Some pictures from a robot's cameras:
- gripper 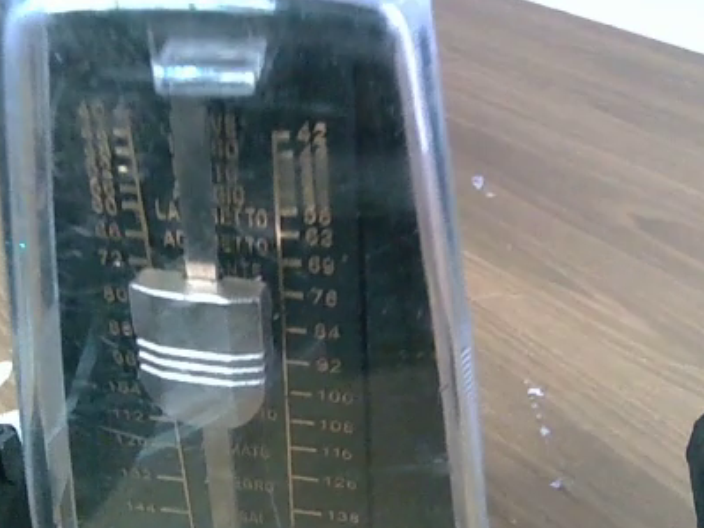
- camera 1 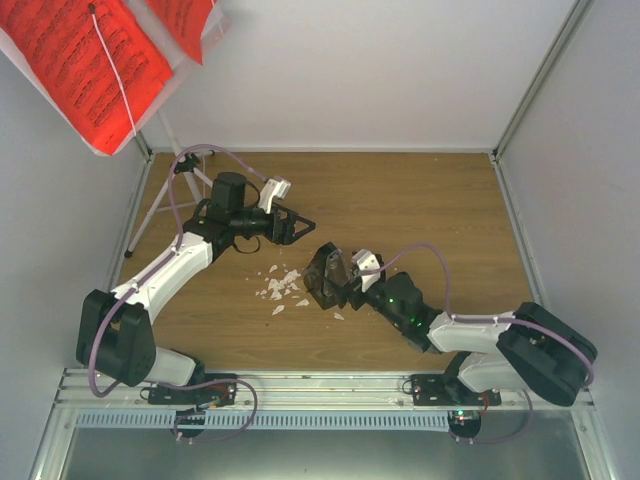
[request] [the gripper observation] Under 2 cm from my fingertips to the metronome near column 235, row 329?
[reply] No.
